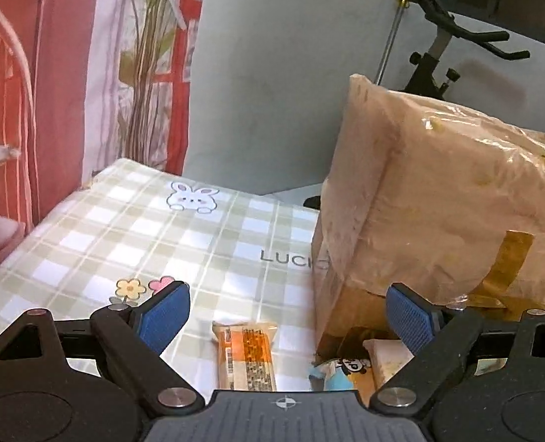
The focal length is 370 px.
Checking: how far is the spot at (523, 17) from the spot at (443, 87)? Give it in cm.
57.2 cm

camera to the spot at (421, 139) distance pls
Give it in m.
0.204 m

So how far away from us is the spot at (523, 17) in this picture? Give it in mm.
1145 mm

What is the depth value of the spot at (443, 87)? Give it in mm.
1227 mm

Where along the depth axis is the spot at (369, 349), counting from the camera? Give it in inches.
10.8 in

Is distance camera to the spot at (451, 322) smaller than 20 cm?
yes

